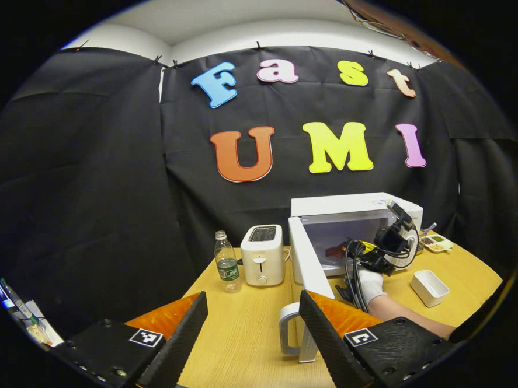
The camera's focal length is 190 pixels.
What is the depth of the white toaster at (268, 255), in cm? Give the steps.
Real size ≈ 11.7 cm
Edges: (242, 257), (283, 254)
Apparent size = √((283 - 242)² + (257 - 254)²) = 41 px
Distance = focal length × real size / apparent size = 190 × 11.7 / 41 = 54.2 cm
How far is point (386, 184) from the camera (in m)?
0.78
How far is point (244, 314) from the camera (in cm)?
41.1
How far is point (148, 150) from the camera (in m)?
0.71
